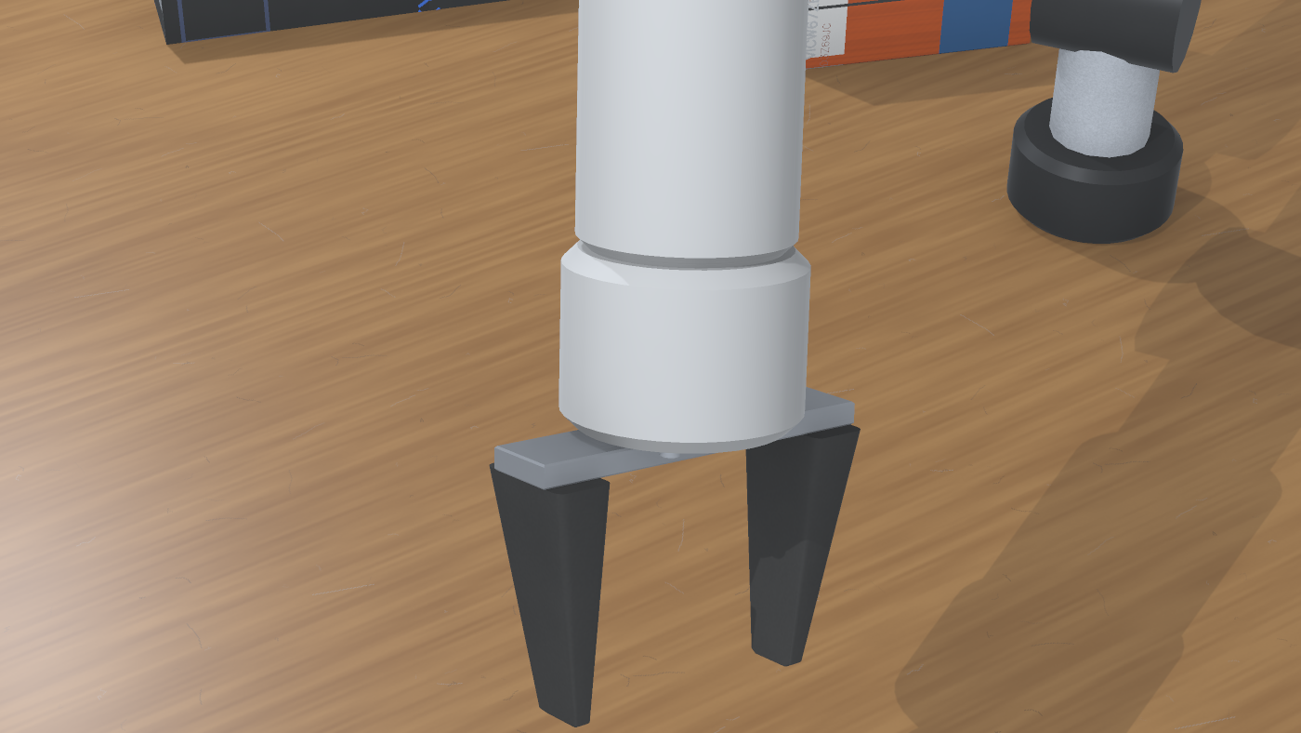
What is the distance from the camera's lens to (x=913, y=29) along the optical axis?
112.1 cm

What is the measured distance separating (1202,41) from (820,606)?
434 millimetres

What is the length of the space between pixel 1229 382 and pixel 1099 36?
5.64 inches

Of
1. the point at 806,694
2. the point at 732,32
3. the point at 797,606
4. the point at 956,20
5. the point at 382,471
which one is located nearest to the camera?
the point at 732,32

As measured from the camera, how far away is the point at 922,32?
44.23 inches

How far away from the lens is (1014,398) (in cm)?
93.0

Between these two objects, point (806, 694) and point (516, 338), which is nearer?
point (806, 694)

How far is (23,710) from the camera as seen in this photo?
792 millimetres

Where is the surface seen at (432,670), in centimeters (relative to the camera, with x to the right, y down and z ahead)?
(-7.1, 9.9, 81.0)

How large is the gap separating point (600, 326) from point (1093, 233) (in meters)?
0.47

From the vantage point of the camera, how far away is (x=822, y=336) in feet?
3.15

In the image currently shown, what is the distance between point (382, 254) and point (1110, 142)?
29.6 centimetres

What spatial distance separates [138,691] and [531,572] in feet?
0.86

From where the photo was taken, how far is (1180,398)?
931mm

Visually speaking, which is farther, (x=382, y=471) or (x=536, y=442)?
(x=382, y=471)

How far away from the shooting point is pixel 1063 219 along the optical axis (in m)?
1.00

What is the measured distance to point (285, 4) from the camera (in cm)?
113.5

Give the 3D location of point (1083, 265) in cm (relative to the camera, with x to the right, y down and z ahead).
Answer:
(17.4, -4.1, 100.0)

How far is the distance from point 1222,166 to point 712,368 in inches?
21.64

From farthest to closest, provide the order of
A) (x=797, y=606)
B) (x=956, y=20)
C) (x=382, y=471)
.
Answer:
(x=956, y=20) → (x=382, y=471) → (x=797, y=606)

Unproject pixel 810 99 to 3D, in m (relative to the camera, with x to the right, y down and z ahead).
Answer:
(0.071, -0.118, 1.100)

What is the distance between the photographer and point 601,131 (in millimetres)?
567
